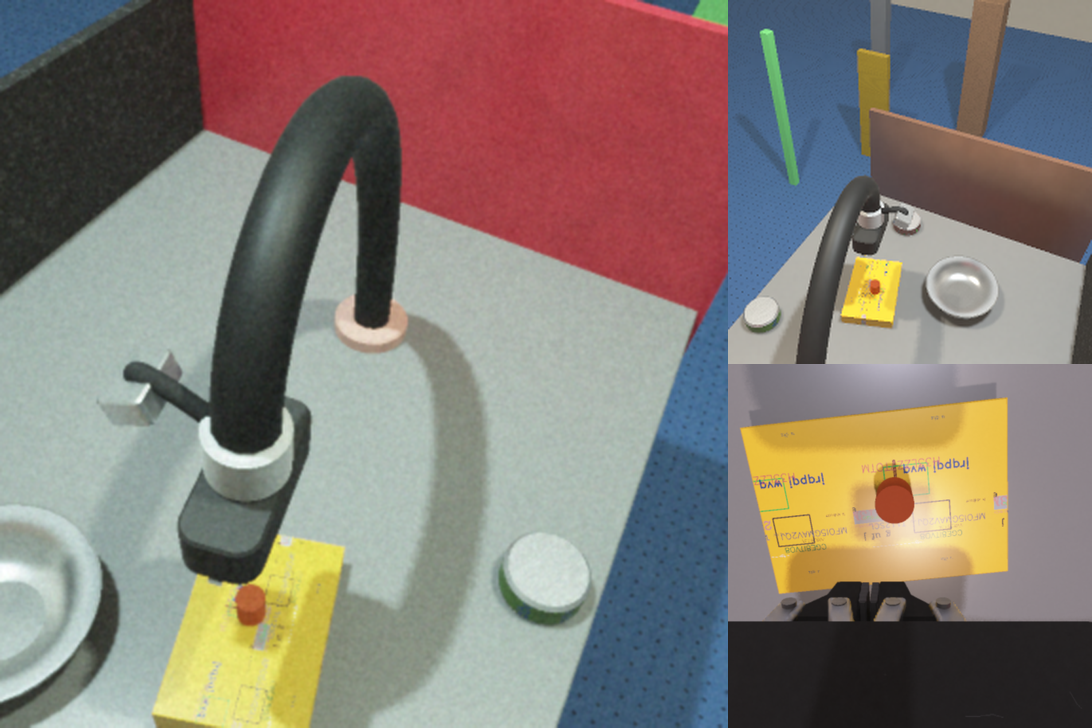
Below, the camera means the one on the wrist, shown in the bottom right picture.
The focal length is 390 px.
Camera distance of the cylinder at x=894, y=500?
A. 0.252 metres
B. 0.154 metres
A.
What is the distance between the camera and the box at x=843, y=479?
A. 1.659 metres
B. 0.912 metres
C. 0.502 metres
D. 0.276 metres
D.
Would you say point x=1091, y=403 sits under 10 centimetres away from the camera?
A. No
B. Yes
A.
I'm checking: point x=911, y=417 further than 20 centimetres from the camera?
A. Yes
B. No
A.
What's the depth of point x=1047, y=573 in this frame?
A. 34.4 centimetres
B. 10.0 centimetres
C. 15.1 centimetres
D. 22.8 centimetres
A.
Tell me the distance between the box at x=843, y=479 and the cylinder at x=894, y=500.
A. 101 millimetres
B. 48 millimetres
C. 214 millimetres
B.
